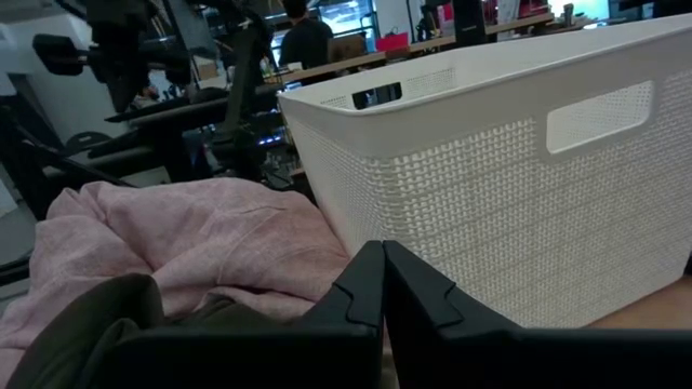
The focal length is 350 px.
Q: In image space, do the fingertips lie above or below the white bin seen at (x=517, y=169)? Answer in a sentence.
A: The fingertips appear below the white bin seen at (x=517, y=169) in the photo.
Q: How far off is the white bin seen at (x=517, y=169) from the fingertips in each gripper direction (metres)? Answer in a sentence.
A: The fingertips will meet the white bin after a gripper-frame move of 0.084 meters to the right, 0.001 meters up and 0.094 meters forward.
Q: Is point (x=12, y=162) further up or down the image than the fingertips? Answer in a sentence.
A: In the image, point (x=12, y=162) appears further up.
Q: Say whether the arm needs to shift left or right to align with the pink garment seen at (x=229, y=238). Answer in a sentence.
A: For alignment with the pink garment, the direction of travel is left.
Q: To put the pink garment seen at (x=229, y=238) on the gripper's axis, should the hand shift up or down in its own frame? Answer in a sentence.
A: For pointing at the pink garment seen at (x=229, y=238), the required vertical shift in the gripper's frame is down.
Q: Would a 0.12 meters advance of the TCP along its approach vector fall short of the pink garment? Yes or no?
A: yes
